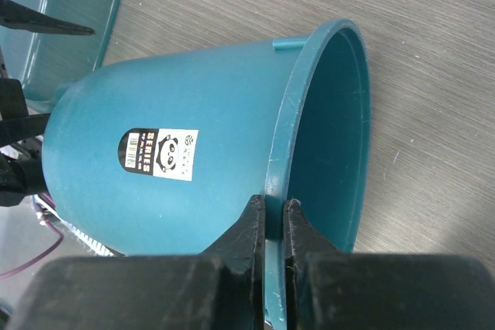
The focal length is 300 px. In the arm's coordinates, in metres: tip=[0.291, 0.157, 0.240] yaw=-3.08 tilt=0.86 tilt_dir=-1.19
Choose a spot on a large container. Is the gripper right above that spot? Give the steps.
Large container: at (248, 113)
Spot straight below the gripper: (331, 176)
Error right in the image ≈ -0.018 m
Error up in the image ≈ 0.047 m
Image right, in the arm's axes = (cos(yaw), sin(yaw)) = (cos(-3.08), sin(-3.08)) = (-0.998, -0.062)
Image up, in the arm's axes = (-sin(yaw), cos(yaw)) = (0.062, -0.998)
Move = error right * image right + error up * image up = -0.018 * (-0.998, -0.062) + 0.047 * (0.062, -0.998) = (0.021, -0.046) m
New position = tip + move = (0.291, 0.157) + (0.021, -0.046) = (0.312, 0.111) m
Distance to move = sqrt(0.021^2 + (-0.046)^2) = 0.051 m
Lined up (within 0.02 m)? 0.051 >= 0.02, so no
